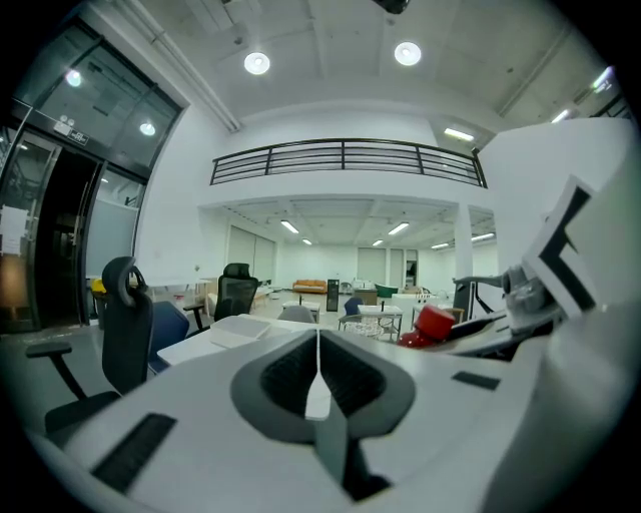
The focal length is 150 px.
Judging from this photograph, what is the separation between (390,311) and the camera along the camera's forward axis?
2.123 meters

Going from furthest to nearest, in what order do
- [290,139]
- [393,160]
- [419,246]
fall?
1. [419,246]
2. [290,139]
3. [393,160]

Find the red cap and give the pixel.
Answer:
[434, 323]

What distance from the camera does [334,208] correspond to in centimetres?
351.5

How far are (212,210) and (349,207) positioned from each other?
10.654 ft

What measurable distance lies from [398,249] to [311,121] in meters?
5.086

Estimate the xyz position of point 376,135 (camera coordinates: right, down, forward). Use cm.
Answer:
(115.8, -248.9, 250.5)

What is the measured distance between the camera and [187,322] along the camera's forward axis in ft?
2.976

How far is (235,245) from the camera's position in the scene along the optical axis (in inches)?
166.57

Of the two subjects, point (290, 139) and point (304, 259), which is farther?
point (304, 259)

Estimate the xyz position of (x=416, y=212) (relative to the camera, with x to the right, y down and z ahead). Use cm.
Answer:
(236.3, -108.4, 326.2)

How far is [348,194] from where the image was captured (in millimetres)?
2282

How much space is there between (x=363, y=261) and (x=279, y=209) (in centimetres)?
357.2

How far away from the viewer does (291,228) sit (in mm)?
4280

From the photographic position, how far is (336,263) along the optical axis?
5744mm

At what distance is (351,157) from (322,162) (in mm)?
546

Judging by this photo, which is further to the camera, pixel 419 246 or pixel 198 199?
pixel 419 246

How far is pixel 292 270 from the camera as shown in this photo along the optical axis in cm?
597.0
